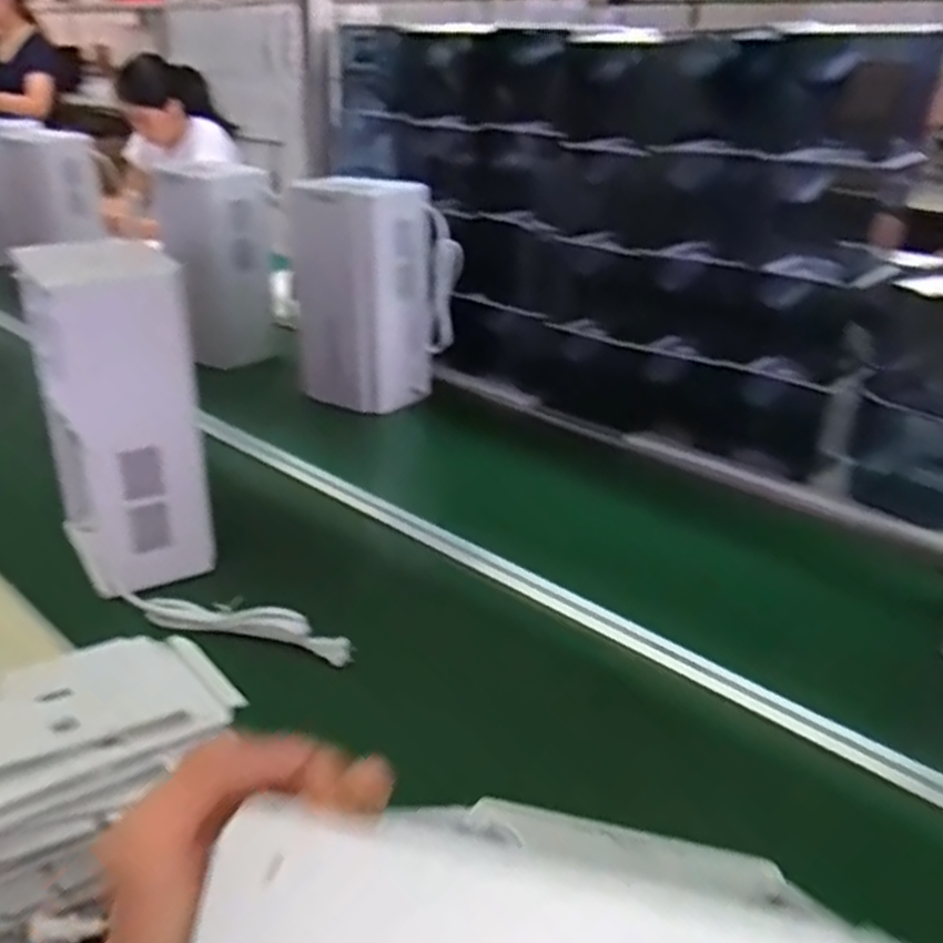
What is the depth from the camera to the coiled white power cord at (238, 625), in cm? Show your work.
Edges: (123, 596), (352, 646)
Real span across the line of sight: about 26.2 cm
Span in the image = sqrt((352 - 123)^2 + (646 - 596)^2) = 234 px
Focal length: about 880 px
Depth = focal length * real span / span in the image = 880 * 26.2 / 234 = 98.5 cm
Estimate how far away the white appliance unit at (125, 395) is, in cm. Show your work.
Edges: (92, 240), (163, 587)
Real span across the line of sight: about 43.3 cm
Span in the image = sqrt((163 - 92)^2 + (587 - 240)^2) = 354 px
Depth = focal length * real span / span in the image = 880 * 43.3 / 354 = 107.6 cm
